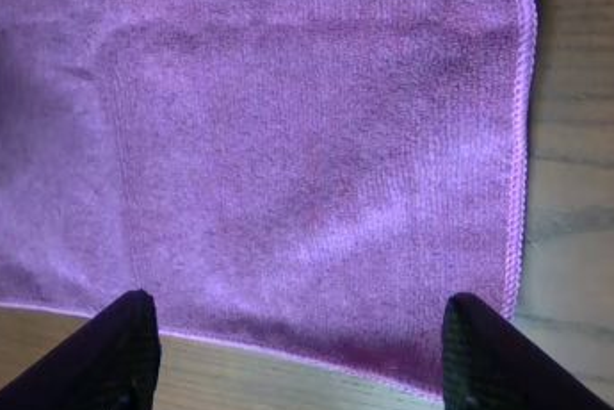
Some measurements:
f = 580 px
**Question:** Looking at this image, would you say the purple cloth at <187, 0> sits to the right of the gripper? Reply YES or NO.
**Answer:** NO

**Question:** Will moving the gripper forward by 69 millimeters overshoot the purple cloth at <187, 0> at the fingertips? Reply YES or NO.
**Answer:** NO

**Question:** Should the gripper be moved down or up in the picture so that it moves away from the purple cloth at <187, 0>?
**Answer:** down

